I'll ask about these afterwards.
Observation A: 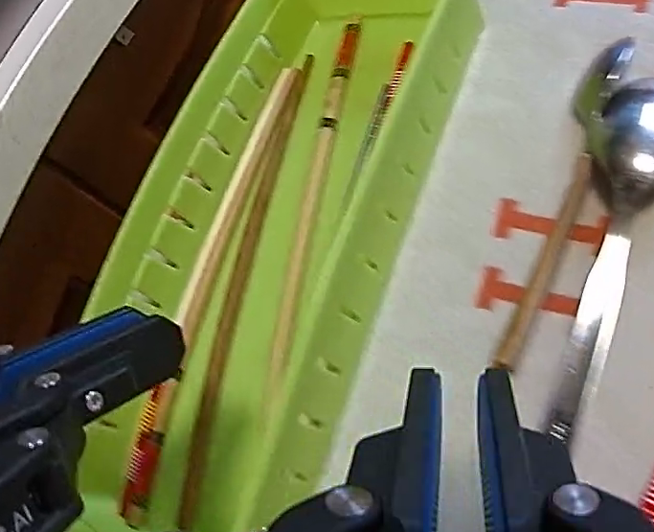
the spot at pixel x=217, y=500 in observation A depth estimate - 9 inches
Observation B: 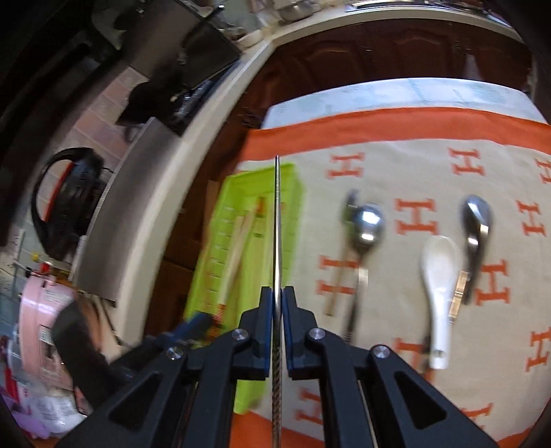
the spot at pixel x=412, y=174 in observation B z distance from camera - 8 inches
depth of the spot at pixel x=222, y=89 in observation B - 17 inches
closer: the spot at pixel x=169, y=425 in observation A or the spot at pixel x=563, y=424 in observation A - the spot at pixel x=563, y=424 in observation A
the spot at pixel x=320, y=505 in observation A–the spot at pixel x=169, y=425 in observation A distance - 8 inches
